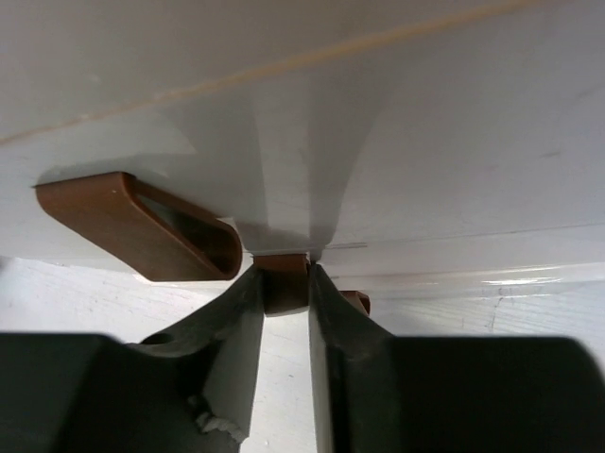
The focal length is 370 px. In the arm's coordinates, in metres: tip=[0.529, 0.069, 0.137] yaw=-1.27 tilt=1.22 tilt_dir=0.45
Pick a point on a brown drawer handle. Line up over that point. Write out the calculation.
Brown drawer handle: pixel (283, 272)
Where the gripper would land: (287, 273)
Error right in the picture ≈ -0.001 m
Error up in the picture ≈ 0.000 m
Picture right, in the arm's axes = (cos(yaw), sin(yaw)) = (cos(-1.27), sin(-1.27)) = (0.296, -0.955)
Picture up, in the arm's axes = (-sin(yaw), cos(yaw)) = (0.955, 0.296)
Move = error right * picture right + error up * picture up = -0.001 * (0.296, -0.955) + 0.000 * (0.955, 0.296) = (0.000, 0.001) m
Goal = tip + move = (0.529, 0.069) + (0.000, 0.001) = (0.529, 0.070) m
Length of the move = sqrt(0.000^2 + 0.001^2) = 0.001 m
Lined up to begin with (within 0.02 m)? 0.001 < 0.02, so yes
